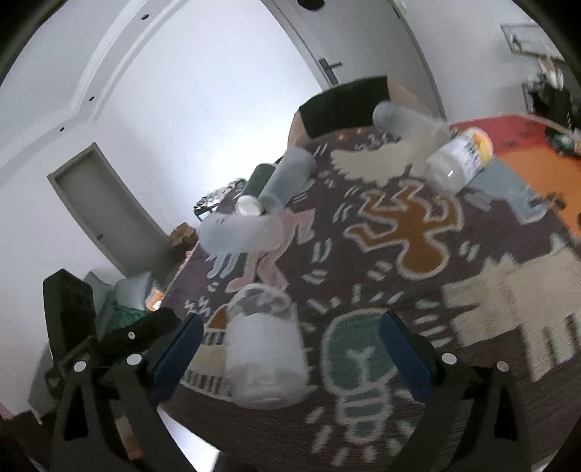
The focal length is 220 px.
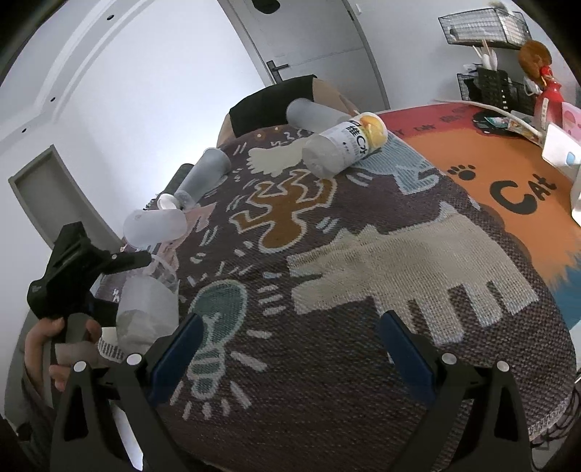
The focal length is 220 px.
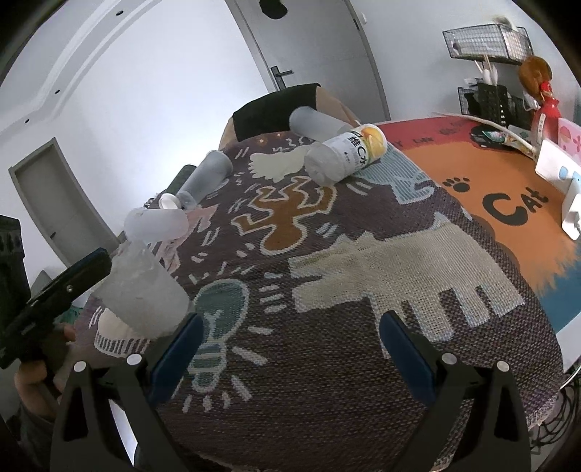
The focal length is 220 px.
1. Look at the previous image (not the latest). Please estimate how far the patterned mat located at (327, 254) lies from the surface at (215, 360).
13.8 centimetres
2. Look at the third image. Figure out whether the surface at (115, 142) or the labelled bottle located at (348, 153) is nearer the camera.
The labelled bottle located at (348, 153)
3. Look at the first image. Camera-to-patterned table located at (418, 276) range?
19.9 centimetres
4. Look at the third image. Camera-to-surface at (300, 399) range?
12.7 centimetres
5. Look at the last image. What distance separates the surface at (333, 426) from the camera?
10.5 centimetres
